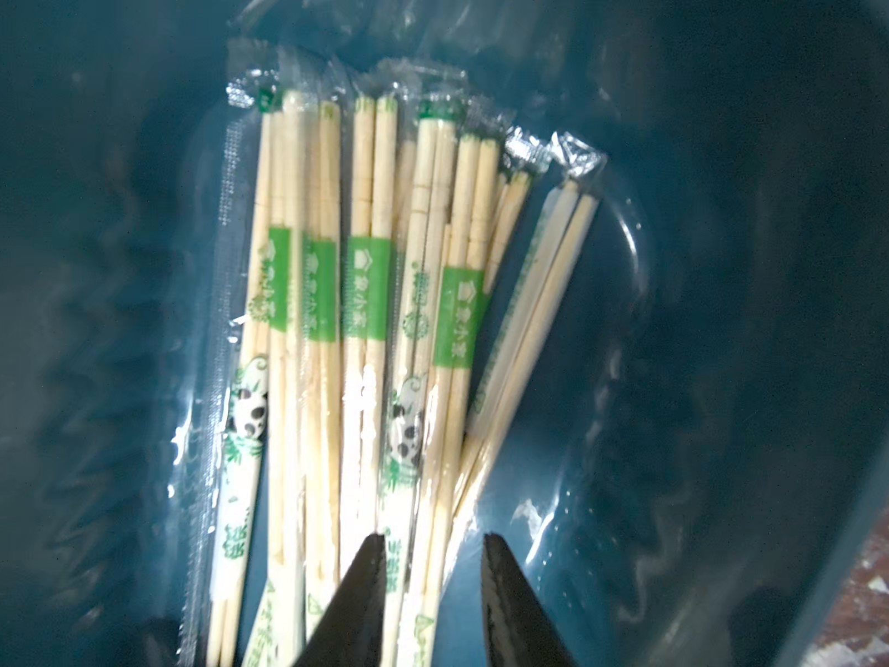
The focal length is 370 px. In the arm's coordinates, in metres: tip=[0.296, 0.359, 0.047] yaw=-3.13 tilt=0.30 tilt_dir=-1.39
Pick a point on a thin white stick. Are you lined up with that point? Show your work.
Thin white stick: at (489, 446)
Going straight down, the gripper lands at: (438, 494)
Offset right in the picture ≈ 0.016 m
Offset up in the picture ≈ 0.013 m
Picture right, in the arm's axes = (cos(yaw), sin(yaw)) = (cos(-3.13), sin(-3.13)) = (-1.000, -0.012)
Picture up, in the arm's axes = (-sin(yaw), cos(yaw)) = (0.012, -1.000)
Move = offset right · picture right + offset up · picture up = 0.016 · (-1.000, -0.012) + 0.013 · (0.012, -1.000) = (-0.016, -0.013) m
New position = tip + move = (0.296, 0.359) + (-0.016, -0.013) = (0.280, 0.346) m
Distance to move = √((-0.016)² + (-0.013)²) = 0.021 m
Lined up (within 0.02 m)? 0.021 ≥ 0.02, so no
